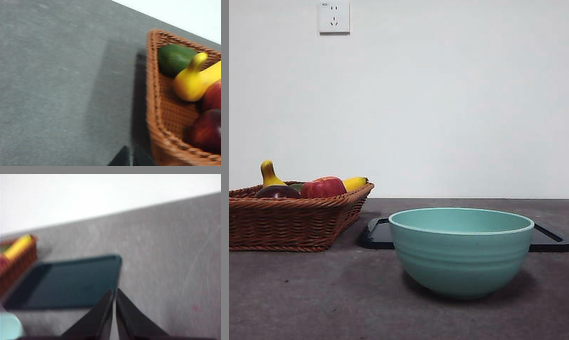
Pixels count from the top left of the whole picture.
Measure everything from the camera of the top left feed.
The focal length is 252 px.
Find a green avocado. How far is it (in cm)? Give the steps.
Location: (174, 58)
Endpoints: (169, 76), (180, 44)
Size in the image = √((180 - 169)² + (76 - 44)²) = 34 px
Real size ≈ 5.8 cm
Depth = focal length × real size / size in the image = 252 × 5.8 / 34 = 43.0 cm
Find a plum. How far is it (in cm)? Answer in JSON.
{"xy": [219, 132], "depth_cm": 28.3}
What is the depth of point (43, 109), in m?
0.29
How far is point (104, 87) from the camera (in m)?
0.37
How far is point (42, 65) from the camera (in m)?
0.36
